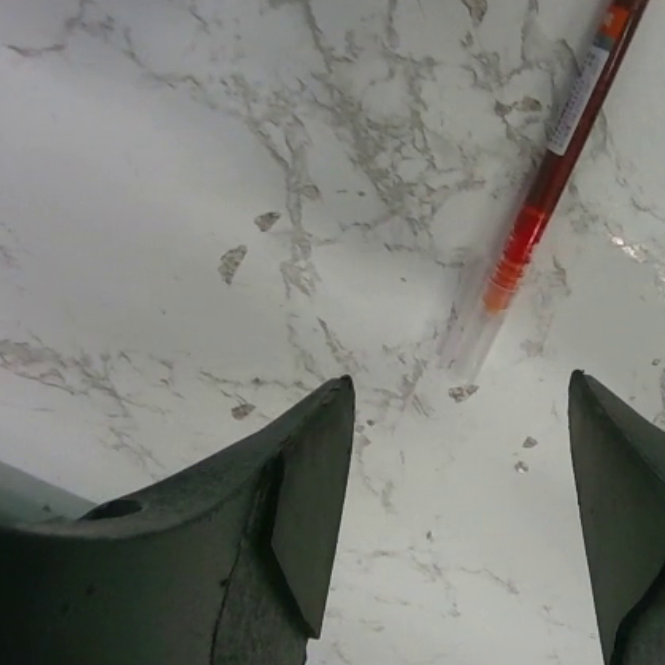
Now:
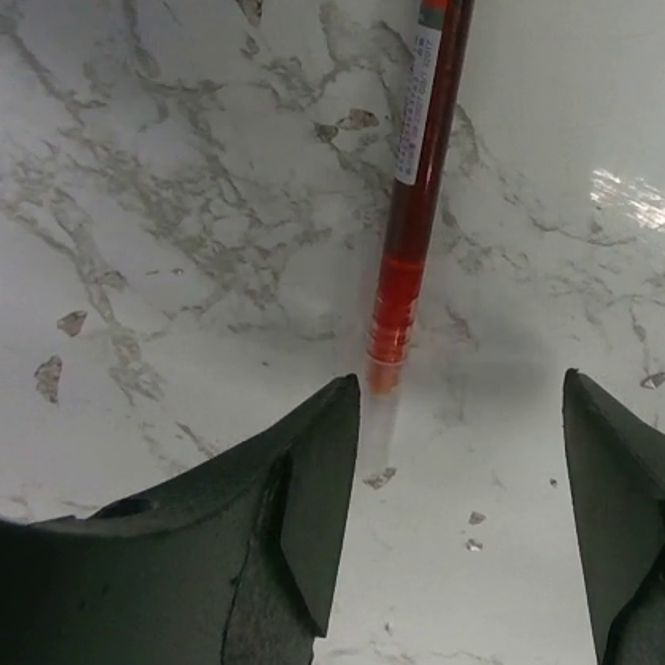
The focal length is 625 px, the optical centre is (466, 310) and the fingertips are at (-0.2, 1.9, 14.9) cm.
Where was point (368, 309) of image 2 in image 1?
[498, 245]
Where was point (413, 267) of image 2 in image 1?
[542, 219]
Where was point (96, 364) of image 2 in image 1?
[272, 257]
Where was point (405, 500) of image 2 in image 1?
[477, 416]
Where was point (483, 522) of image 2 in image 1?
[534, 448]
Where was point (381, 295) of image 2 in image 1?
[514, 235]
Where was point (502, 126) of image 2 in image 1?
[628, 127]
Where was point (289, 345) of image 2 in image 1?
[426, 267]
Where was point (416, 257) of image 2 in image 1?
[548, 211]
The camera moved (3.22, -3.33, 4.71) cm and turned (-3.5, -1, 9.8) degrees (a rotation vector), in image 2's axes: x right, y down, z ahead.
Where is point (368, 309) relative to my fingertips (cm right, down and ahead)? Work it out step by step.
Match in image 1: (498, 245)
Lens distortion: small
With the camera's turn undone = (498, 245) rotated by (3.5, 1, -9.8) degrees = (494, 201)
Parallax in x = 494 - 368 = 126 px
Pixels from centre = 494 - 466 = 28 px
Depth = (focal length * move right - pixels from centre * move ahead) / parallax = (625 * 3.22 - 28 * 4.71) / 126 = (2012.5 - 131.88) / 126 = 1880.62 / 126 = 14.9 cm
Right of the camera = (x - centre x) * depth / focal length = (368 - 466) * 14.9 / 625 = -2.3 cm
Down from the camera = (y - centre y) * depth / focal length = (309 - 310) * 14.9 / 625 = 0.0 cm
Offset = (right, down, depth) - fingertips = (-2.3, 0.0, 14.9) - (-0.2, 1.9, 14.9) = (-2.1, -1.9, 0.0) cm
Would closing now pinch that exact spot? maybe
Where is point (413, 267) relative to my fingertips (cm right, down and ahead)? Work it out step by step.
Match in image 1: (542, 219)
Lens distortion: small
With the camera's turn undone = (542, 219) rotated by (3.5, 1, -9.8) degrees = (534, 167)
Parallax in x = 534 - 413 = 121 px
Pixels from centre = 534 - 466 = 68 px
Depth = (focal length * move right - pixels from centre * move ahead) / parallax = (625 * 3.22 - 68 * 4.71) / 121 = (2012.5 - 320.28) / 121 = 1692.22 / 121 = 14.0 cm
Right of the camera = (x - centre x) * depth / focal length = (413 - 466) * 14.0 / 625 = -1.2 cm
Down from the camera = (y - centre y) * depth / focal length = (267 - 310) * 14.0 / 625 = -1.0 cm
Offset = (right, down, depth) - fingertips = (-1.2, -1.0, 14.0) - (-0.2, 1.9, 14.9) = (-1.0, -2.9, -0.9) cm
Would closing now pinch that exact spot? no
